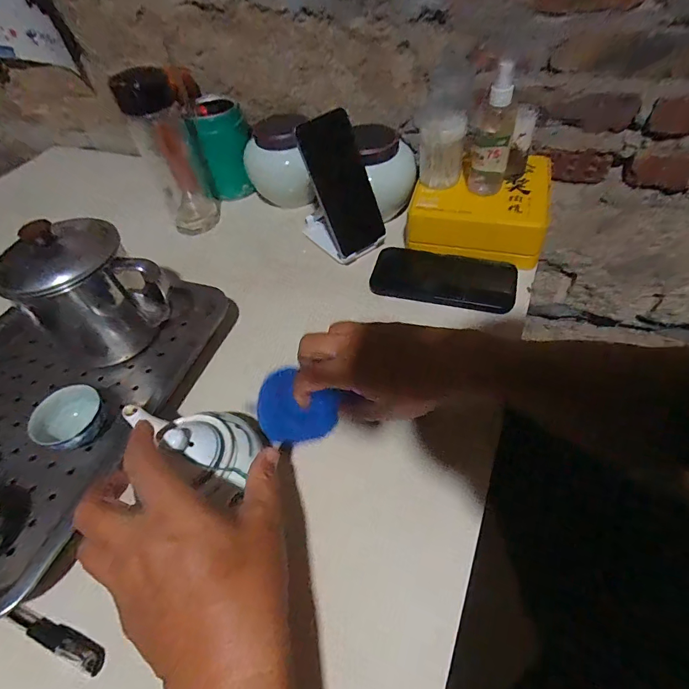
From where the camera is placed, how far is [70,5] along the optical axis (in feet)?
2.109

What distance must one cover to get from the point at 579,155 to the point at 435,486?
0.499m

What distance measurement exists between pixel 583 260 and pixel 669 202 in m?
0.126

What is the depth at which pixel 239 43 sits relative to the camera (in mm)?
598

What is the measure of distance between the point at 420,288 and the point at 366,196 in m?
0.146

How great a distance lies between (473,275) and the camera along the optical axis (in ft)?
1.773

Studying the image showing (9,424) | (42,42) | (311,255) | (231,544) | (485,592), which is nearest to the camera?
(231,544)

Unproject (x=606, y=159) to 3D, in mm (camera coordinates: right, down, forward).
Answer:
(356, -251, 560)

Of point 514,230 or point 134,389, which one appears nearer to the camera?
point 134,389

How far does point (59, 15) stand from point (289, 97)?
407mm

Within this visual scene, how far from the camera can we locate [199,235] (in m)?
0.632

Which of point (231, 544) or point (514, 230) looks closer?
point (231, 544)

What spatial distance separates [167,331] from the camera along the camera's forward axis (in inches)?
17.85

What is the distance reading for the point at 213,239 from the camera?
62.4cm

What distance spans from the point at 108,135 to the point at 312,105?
47.5 cm

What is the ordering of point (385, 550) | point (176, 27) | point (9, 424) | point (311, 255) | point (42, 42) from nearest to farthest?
point (385, 550) < point (9, 424) < point (311, 255) < point (176, 27) < point (42, 42)

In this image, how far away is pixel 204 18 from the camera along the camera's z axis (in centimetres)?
59.2

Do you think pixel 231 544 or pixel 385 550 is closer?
pixel 231 544

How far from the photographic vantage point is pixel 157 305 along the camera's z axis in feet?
1.471

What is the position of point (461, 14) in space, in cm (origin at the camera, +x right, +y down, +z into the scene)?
(14.2, -39.9, 49.7)

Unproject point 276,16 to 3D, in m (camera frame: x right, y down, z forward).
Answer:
(-0.093, -0.451, 0.567)

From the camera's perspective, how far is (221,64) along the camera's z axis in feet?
2.098

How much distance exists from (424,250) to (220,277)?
28.6 cm
